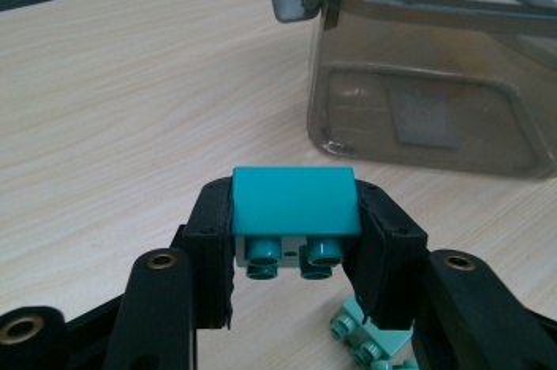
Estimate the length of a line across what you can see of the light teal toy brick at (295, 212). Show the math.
True span ~ 2.9 cm
Endpoints: (295, 168), (295, 266)
Span in pixels = 266 - 168 = 98 px
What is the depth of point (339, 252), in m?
0.088
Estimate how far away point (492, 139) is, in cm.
22.5
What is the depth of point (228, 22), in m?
0.374
